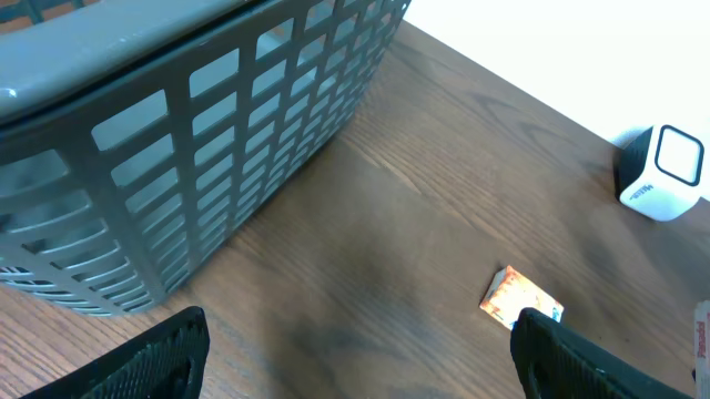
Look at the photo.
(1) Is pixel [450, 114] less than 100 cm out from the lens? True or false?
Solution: True.
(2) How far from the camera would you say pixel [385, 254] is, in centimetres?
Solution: 38.1 cm.
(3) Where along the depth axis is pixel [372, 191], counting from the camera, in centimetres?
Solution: 41.9 cm.
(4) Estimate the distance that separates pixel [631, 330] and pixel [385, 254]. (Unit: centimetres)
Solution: 31.2 cm.
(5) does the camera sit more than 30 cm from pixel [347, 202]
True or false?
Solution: True.
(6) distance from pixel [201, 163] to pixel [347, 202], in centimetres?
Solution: 23.4 cm.
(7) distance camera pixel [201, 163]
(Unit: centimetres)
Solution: 17.9 cm.
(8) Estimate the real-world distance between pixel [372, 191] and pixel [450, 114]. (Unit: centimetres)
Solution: 20.2 cm.
